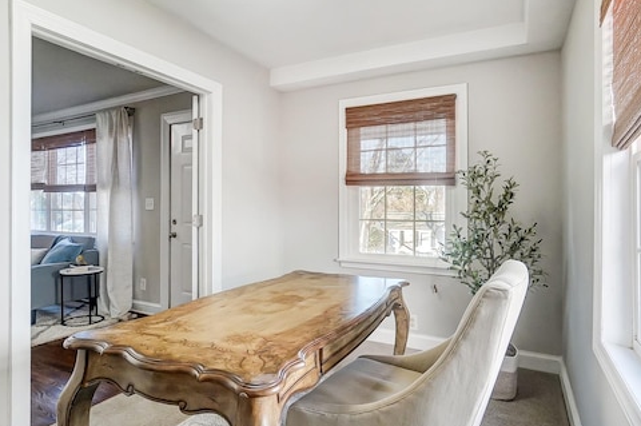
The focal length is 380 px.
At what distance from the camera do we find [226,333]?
4.08ft

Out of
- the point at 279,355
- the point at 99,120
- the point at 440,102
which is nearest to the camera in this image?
the point at 279,355

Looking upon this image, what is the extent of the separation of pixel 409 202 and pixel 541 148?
3.47 feet

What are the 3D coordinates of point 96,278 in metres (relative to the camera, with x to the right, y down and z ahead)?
(-2.56, 0.76, 4.33)

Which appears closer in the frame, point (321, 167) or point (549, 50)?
point (549, 50)

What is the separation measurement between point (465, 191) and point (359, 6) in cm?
155

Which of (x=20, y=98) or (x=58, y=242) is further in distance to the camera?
(x=58, y=242)

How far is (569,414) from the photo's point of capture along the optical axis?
2025 millimetres

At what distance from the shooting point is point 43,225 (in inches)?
219

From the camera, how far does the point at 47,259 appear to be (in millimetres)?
4273

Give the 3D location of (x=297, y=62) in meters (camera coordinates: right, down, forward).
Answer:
(-0.21, -1.34, 3.42)

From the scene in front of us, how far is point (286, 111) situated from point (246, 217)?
1.17 m

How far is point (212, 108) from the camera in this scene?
297cm

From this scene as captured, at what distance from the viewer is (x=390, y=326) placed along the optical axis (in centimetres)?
329

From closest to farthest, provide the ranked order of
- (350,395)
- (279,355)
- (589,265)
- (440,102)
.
(279,355)
(350,395)
(589,265)
(440,102)

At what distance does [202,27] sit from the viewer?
9.20 feet

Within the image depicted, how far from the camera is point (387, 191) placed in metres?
3.35

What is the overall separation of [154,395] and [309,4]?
2.39m

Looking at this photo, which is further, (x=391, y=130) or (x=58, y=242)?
(x=58, y=242)

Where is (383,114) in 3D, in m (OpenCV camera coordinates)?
(0.55, -0.85, 3.29)

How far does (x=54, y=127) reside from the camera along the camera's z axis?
5.05 m

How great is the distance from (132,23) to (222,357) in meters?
2.26

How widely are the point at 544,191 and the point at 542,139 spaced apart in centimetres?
38
